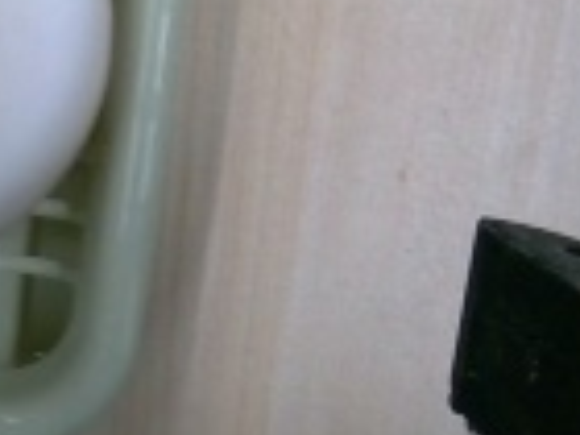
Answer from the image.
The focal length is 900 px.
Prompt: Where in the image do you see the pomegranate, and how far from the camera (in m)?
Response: I'd need a view that shows the pomegranate, and this one doesn't.

Prompt: the depth at the surface at <147, 72>? Use a full sentence.
Response: The distance between the lens and the surface at <147, 72> is 0.127 m.

Prompt: Now find how far the surface at <528, 296> is from the pale green slatted plastic dish @ <159, 31>. Use a full sentence.
Response: The actual distance between the pale green slatted plastic dish @ <159, 31> and the surface at <528, 296> is close to 0.062 m.

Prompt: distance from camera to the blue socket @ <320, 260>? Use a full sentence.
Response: I can't find the blue socket in this picture.

